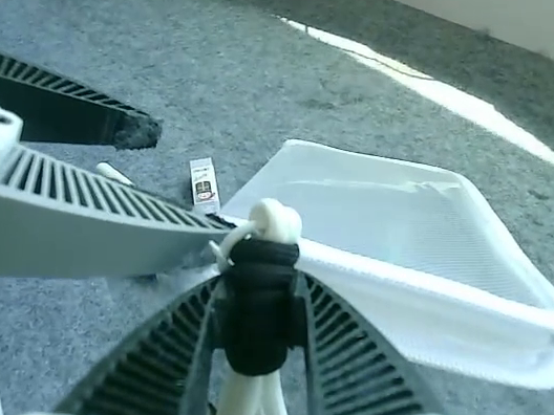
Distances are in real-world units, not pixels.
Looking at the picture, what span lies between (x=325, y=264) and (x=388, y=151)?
0.233 metres

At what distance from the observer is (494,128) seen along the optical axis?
0.383m

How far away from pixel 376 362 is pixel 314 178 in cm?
25.3

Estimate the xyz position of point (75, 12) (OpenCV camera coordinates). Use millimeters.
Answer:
(-234, -227, 551)

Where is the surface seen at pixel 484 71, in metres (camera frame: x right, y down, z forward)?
(0.195, -0.128, 0.440)

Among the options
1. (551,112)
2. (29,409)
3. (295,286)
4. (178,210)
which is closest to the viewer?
(295,286)

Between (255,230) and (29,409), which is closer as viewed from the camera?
(255,230)

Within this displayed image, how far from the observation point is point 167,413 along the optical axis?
8.3 cm

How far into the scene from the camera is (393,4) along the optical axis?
54.0 centimetres

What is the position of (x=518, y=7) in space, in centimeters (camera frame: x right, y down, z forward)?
(23.6, -19.5, 45.3)

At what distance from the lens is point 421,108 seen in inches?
15.94

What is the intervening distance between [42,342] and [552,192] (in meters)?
0.340

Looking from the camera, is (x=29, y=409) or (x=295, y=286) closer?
(x=295, y=286)

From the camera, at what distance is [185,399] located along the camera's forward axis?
87 millimetres

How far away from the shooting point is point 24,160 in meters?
0.118

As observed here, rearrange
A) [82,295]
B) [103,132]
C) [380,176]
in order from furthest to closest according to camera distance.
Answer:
[380,176] > [82,295] > [103,132]

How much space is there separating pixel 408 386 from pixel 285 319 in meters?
0.044

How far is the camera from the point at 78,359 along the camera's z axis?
0.839 ft

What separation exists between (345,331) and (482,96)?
1.226 feet

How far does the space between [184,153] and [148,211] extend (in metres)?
0.249

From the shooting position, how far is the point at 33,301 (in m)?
0.283

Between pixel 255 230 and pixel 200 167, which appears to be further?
pixel 200 167

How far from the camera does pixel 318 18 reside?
526 millimetres
